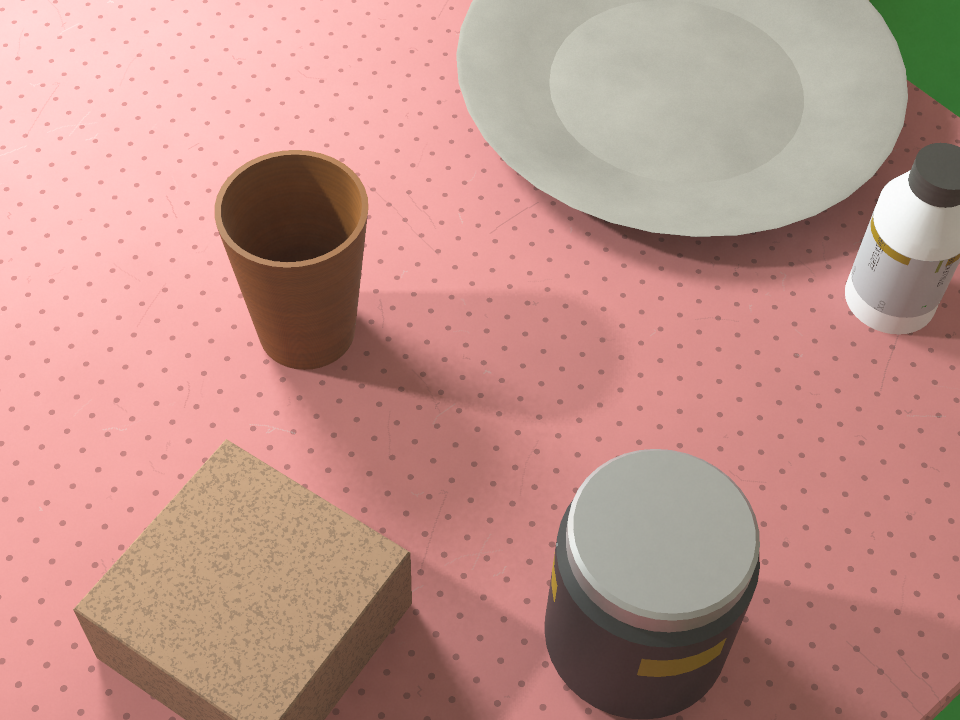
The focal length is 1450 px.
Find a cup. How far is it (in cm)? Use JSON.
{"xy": [296, 227], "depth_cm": 72.7}
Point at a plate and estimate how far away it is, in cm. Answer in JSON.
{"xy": [686, 105], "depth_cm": 84.7}
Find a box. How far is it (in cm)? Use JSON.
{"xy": [247, 597], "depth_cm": 61.0}
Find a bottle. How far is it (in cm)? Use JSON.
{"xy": [909, 245], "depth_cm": 70.6}
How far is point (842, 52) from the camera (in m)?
0.86
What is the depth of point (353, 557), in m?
0.62
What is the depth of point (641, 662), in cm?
58.2
